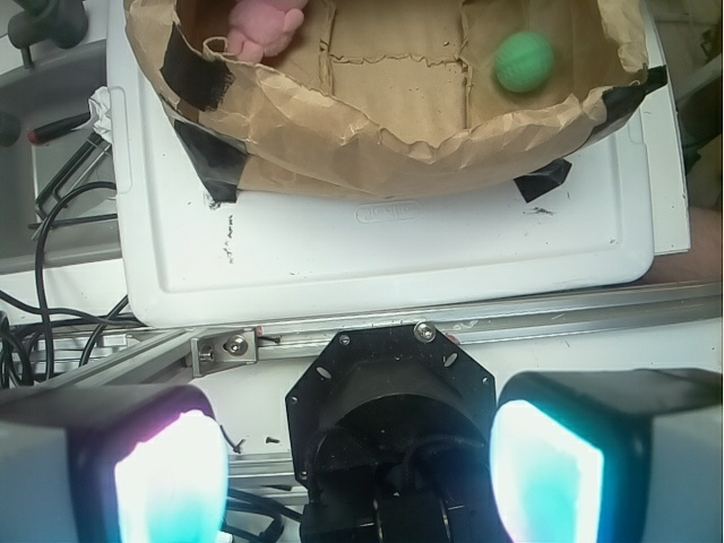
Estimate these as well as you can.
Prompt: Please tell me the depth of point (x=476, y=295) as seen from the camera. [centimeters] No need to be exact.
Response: 30 centimeters

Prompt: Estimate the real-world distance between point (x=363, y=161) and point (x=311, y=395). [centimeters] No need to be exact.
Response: 20 centimeters

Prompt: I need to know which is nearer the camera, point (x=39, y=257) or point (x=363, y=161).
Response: point (x=363, y=161)

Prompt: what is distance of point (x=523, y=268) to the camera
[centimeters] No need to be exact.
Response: 30 centimeters

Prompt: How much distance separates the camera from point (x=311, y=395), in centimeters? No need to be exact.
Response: 30 centimeters

